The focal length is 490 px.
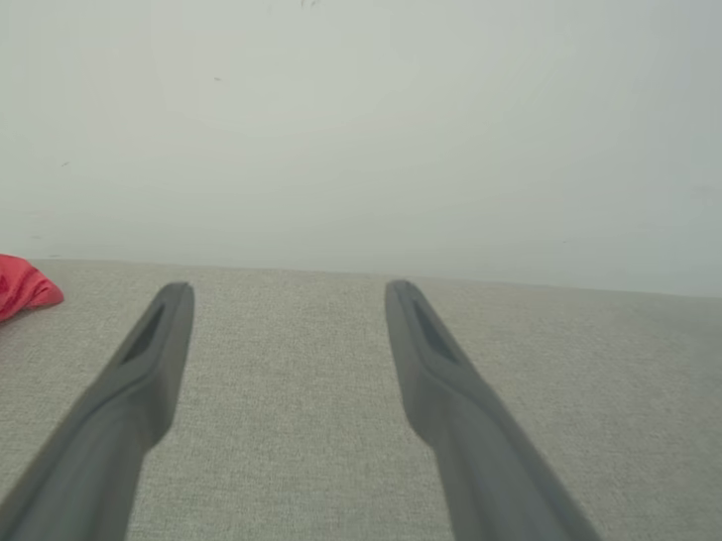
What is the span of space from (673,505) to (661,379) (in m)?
0.122

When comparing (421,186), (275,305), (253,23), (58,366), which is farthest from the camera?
(421,186)

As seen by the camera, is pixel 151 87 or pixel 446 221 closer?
pixel 151 87

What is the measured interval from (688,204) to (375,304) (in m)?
0.527

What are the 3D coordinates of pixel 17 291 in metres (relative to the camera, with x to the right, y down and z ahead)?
(-0.272, 0.017, 0.354)

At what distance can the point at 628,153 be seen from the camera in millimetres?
665

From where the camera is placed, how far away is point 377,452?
0.279 meters

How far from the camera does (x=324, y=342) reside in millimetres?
369

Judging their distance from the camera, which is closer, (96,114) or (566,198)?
(96,114)

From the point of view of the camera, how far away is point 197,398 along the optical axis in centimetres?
29.8

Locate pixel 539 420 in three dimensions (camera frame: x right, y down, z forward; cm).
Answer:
(11.1, 9.5, 31.9)

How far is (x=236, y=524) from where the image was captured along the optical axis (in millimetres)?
229

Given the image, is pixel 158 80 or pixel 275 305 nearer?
pixel 275 305

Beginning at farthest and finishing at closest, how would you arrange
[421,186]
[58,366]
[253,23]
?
1. [421,186]
2. [253,23]
3. [58,366]

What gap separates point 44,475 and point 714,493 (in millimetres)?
342

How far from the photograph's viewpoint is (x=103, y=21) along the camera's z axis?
1.759 ft

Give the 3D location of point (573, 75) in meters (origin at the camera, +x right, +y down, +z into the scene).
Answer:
(0.260, -0.240, 0.616)

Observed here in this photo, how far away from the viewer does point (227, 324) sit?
37.9cm

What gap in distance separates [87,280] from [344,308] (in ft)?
0.799

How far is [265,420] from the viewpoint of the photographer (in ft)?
0.949

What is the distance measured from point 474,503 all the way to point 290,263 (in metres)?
0.635

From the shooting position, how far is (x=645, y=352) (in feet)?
1.340

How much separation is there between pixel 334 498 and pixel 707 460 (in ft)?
0.750
